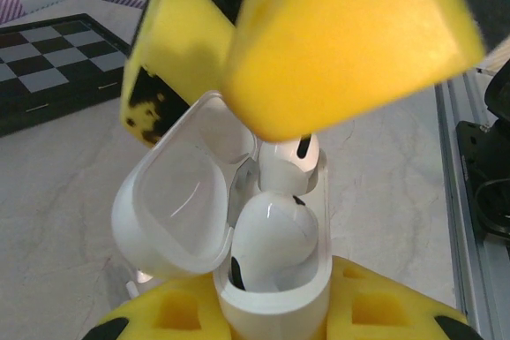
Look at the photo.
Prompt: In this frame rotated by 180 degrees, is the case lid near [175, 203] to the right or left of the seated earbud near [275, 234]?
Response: right

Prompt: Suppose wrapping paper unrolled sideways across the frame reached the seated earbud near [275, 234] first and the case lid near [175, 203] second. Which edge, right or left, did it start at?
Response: right

